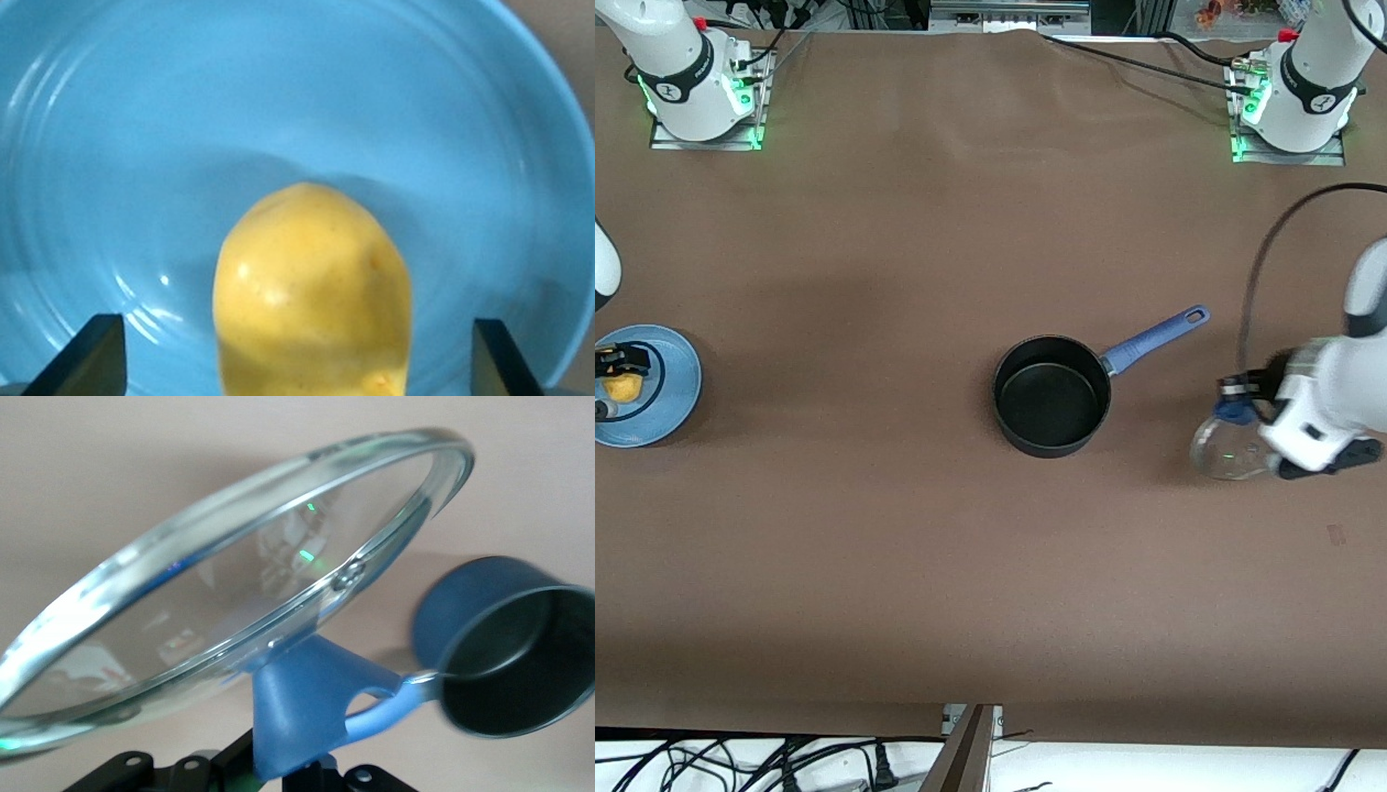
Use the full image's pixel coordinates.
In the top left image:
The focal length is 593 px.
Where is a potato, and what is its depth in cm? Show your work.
Location: (310, 344)
Edge pixels: (216, 331), (411, 331)
Size in the image = 411 − 216 = 195 px
Real size ≈ 5.0 cm
Distance = focal length × real size / size in the image = 593 × 5.0 / 195 = 15.2 cm
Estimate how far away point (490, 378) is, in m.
0.128
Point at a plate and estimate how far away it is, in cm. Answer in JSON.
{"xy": [264, 85], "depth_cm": 17.1}
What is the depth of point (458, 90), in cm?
16.5
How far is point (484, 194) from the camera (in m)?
0.173
